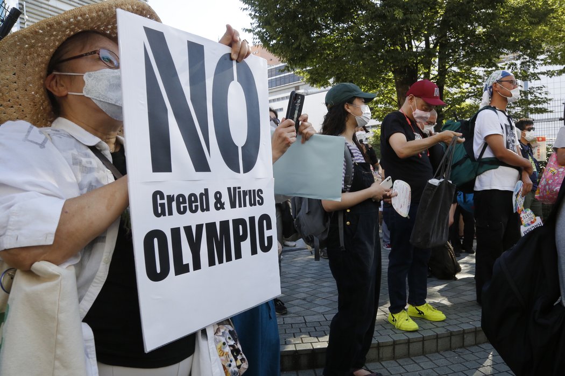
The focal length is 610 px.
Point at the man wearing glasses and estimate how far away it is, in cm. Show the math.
Pixel: (496, 179)
Opposite edges: (479, 304), (503, 70)
Size in the image = sqrt((503 - 479)**2 + (304 - 70)**2) = 235 px
Real size ~ 142.7 cm
Depth = focal length * real size / size in the image = 610 * 142.7 / 235 = 370.4 cm
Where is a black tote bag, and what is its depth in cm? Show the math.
Pixel: (435, 206)
Opposite edges: (425, 247), (453, 137)
Size in the image = sqrt((453 - 425)**2 + (247 - 137)**2) = 114 px
Real size ~ 61.9 cm
Depth = focal length * real size / size in the image = 610 * 61.9 / 114 = 331.2 cm
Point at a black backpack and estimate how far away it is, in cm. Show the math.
Pixel: (318, 216)
Opposite edges: (305, 243), (348, 149)
Size in the image = sqrt((348 - 305)**2 + (243 - 149)**2) = 103 px
Real size ~ 48.2 cm
Depth = focal length * real size / size in the image = 610 * 48.2 / 103 = 285.5 cm
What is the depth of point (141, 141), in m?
1.596
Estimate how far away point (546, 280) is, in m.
2.019
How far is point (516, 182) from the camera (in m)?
3.717
